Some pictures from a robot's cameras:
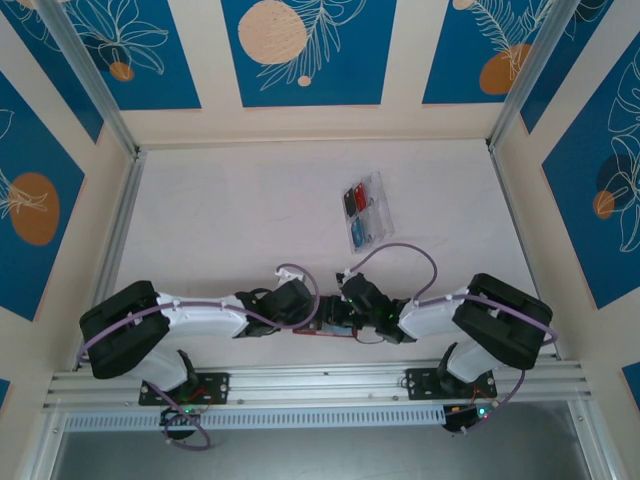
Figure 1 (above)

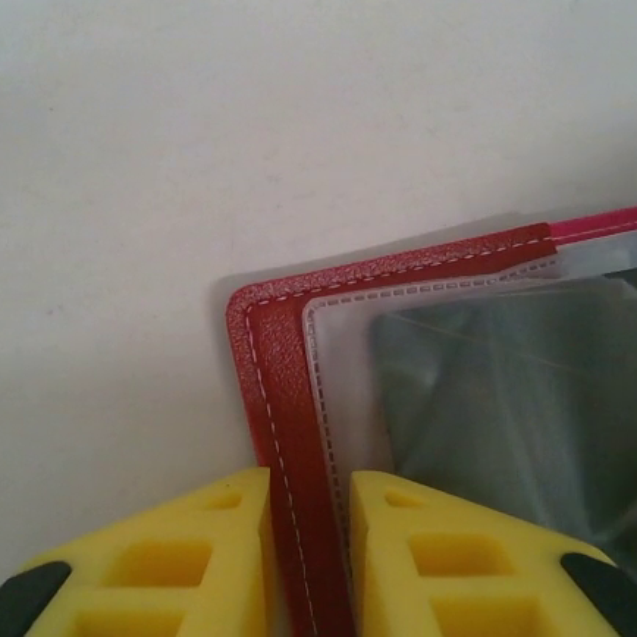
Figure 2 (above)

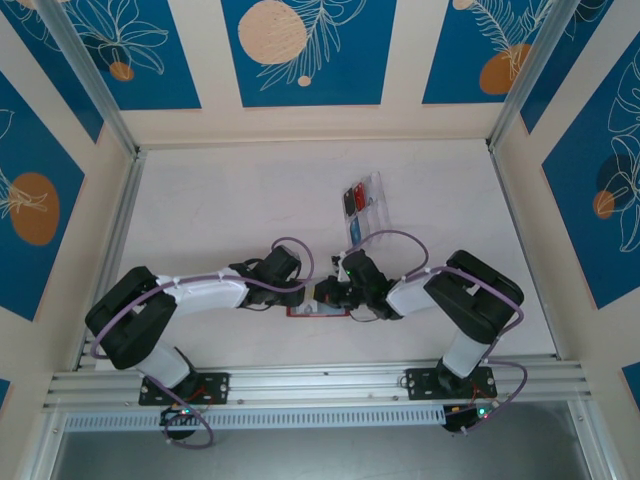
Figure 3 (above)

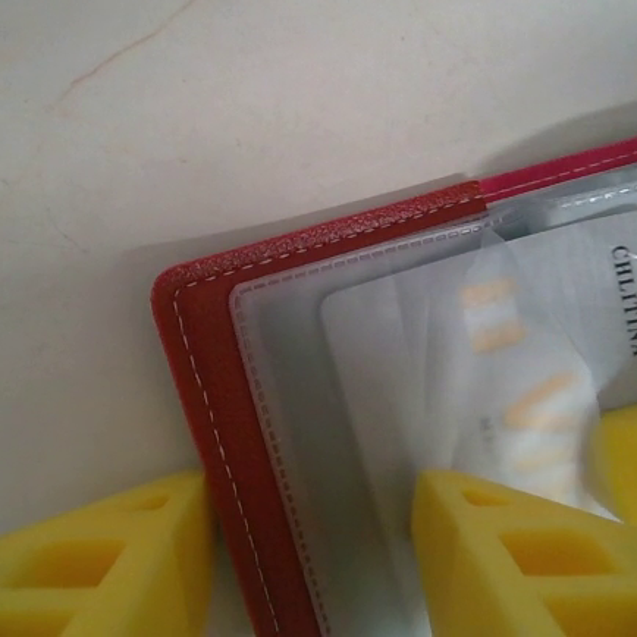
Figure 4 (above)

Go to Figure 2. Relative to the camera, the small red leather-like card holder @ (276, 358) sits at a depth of 9.4 centimeters.
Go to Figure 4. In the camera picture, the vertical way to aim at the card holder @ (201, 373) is up.
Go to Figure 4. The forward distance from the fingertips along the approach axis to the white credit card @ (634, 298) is 1.9 centimeters.
